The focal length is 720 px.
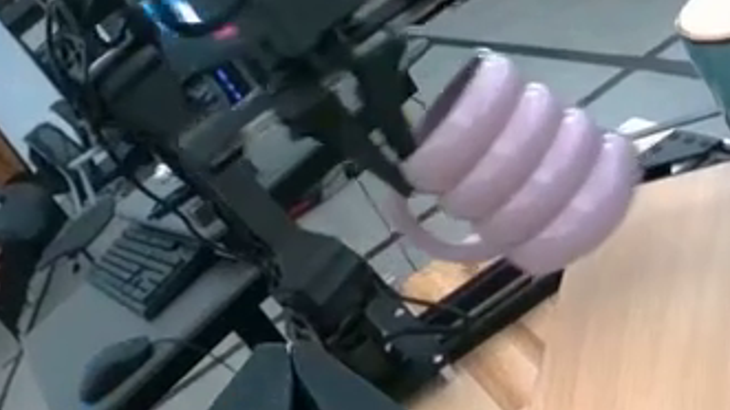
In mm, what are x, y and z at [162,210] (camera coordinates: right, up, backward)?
(-346, -9, -1185)

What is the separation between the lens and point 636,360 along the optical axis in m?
0.389

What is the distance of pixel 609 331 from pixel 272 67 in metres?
0.233

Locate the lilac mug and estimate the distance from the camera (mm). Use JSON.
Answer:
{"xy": [523, 170], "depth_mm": 387}

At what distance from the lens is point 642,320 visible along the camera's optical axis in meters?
0.410

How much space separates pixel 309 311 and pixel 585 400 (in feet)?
1.001

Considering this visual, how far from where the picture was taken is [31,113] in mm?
4945

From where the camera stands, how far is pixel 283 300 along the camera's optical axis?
2.122 feet

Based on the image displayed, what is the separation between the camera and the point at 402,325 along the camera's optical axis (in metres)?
0.701

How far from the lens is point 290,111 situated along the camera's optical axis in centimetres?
40.3

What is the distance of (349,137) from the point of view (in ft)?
1.325

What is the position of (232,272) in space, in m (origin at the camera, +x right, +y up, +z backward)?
(-0.192, -0.097, -1.018)

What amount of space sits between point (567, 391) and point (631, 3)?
3.353m

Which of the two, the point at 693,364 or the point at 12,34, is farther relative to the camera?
the point at 12,34

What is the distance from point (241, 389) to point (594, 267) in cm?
40.7

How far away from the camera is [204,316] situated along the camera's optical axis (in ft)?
3.103

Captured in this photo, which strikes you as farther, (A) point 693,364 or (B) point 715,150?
(B) point 715,150

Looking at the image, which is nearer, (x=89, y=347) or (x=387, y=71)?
(x=387, y=71)
